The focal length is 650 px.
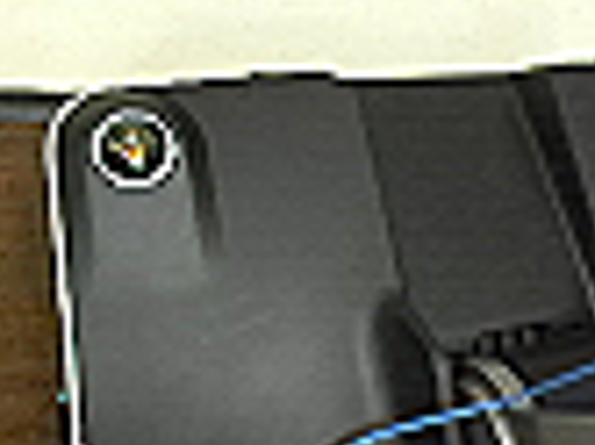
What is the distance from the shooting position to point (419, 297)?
49.9 cm

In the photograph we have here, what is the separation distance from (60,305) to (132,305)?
0.042 metres

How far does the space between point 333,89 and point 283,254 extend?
0.138 metres

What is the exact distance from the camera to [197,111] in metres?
0.480

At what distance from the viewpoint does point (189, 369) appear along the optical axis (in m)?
0.436

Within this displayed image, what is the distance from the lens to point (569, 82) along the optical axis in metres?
0.561

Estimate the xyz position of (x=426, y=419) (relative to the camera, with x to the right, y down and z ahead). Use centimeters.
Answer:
(7.8, 11.8, 38.5)

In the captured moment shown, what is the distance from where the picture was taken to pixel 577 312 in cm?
52.5

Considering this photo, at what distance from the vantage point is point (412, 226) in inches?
20.46

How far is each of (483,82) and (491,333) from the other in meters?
0.243

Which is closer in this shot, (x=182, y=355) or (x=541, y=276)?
(x=182, y=355)

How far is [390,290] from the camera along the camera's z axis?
0.466m

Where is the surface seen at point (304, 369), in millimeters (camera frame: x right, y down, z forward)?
(6, 99, 442)

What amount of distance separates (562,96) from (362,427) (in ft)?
1.110

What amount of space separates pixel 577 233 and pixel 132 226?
1.187 feet

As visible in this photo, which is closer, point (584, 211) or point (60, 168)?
point (60, 168)

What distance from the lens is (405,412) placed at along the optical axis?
1.427ft

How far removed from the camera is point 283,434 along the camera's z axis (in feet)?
1.410

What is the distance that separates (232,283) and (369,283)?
0.311 feet

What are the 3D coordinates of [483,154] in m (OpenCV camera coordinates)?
(0.166, -0.061, 0.563)

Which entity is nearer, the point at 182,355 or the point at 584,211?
the point at 182,355
